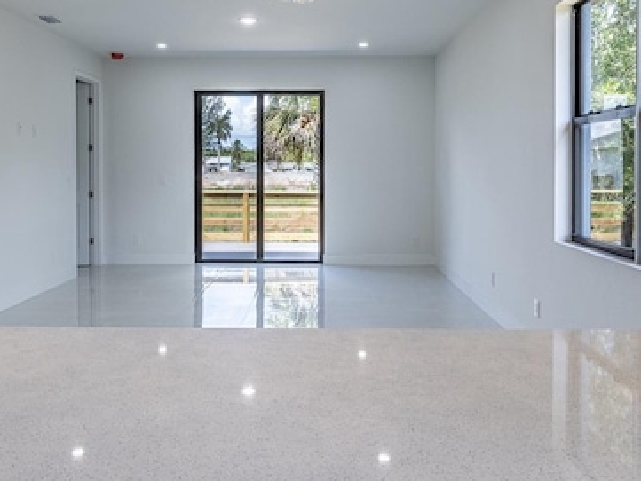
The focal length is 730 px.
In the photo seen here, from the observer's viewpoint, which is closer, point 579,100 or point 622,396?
point 622,396

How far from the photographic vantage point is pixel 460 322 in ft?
19.2

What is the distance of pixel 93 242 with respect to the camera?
9356mm

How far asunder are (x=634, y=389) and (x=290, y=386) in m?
0.51

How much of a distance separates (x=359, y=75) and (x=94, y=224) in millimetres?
3910

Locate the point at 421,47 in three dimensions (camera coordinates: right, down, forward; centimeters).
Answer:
(119, -227, 853)

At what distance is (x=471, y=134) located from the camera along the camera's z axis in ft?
23.5

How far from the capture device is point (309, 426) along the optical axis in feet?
3.06

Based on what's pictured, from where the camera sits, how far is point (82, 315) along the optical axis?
6106 mm

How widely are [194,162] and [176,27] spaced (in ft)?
7.64

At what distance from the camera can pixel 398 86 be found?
366 inches

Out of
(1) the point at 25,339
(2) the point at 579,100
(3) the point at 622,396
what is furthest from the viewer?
(2) the point at 579,100

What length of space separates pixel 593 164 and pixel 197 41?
16.8ft

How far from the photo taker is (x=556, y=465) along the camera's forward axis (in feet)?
2.64

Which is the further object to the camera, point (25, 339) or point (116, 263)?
point (116, 263)

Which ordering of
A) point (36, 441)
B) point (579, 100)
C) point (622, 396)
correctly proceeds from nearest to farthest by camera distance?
point (36, 441)
point (622, 396)
point (579, 100)

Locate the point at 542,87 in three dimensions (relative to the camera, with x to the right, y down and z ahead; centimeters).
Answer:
(149, -102, 489)

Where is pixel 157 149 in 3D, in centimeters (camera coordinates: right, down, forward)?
(-212, -117, 935)

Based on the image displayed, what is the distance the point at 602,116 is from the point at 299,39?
15.1 ft

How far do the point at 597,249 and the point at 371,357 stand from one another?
3.25 metres

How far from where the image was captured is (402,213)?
31.1 feet

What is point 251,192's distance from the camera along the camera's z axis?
9553 mm

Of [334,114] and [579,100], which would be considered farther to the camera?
[334,114]
